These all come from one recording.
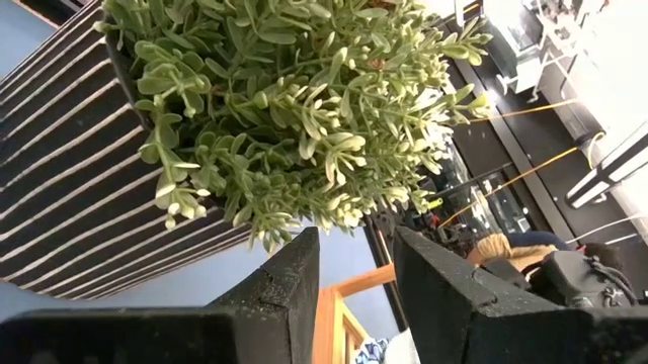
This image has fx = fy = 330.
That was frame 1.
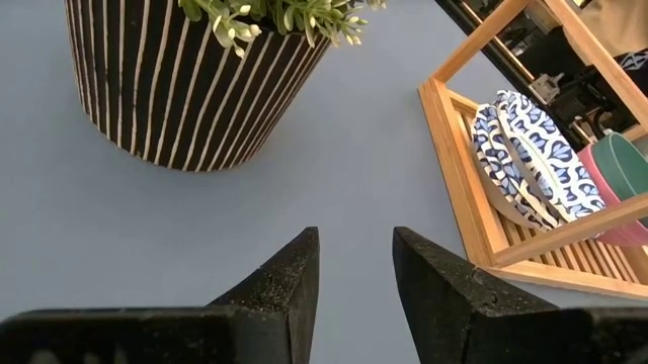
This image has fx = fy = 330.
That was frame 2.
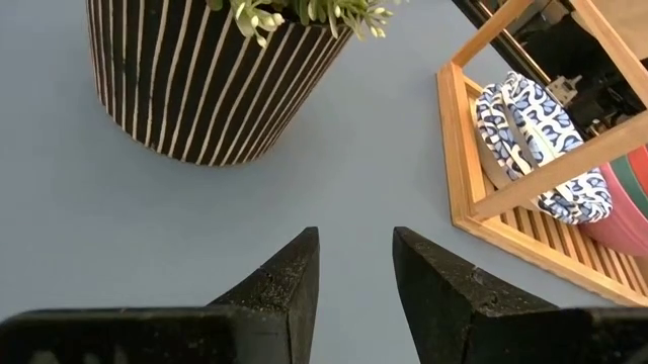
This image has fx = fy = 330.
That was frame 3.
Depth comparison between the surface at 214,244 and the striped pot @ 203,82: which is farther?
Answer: the surface at 214,244
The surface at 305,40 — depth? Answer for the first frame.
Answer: 0.1 m
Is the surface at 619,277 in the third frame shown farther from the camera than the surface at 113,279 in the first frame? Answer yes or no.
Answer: yes
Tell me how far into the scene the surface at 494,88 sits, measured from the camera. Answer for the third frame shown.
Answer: 0.4 m
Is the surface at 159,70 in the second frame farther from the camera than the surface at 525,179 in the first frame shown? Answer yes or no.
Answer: no
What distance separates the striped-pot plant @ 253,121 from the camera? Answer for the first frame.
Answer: 0.1 m
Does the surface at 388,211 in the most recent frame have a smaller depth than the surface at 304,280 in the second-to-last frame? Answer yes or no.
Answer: no
